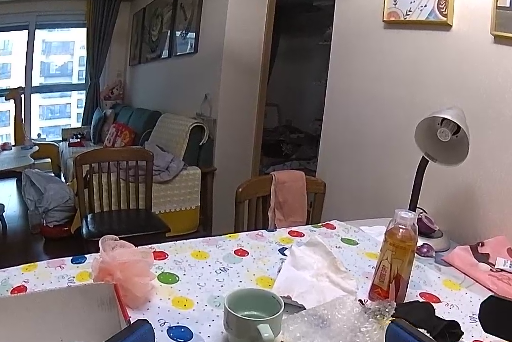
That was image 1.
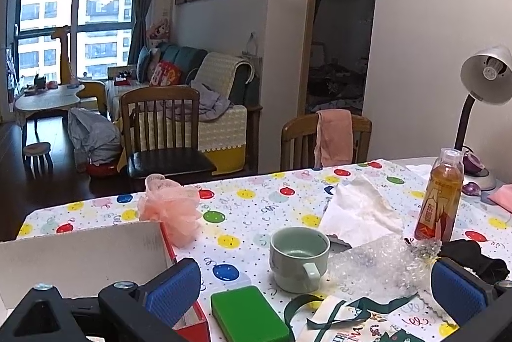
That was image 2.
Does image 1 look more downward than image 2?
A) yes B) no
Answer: B
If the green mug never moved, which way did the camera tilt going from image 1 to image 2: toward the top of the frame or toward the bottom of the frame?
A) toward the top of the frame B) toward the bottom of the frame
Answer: B
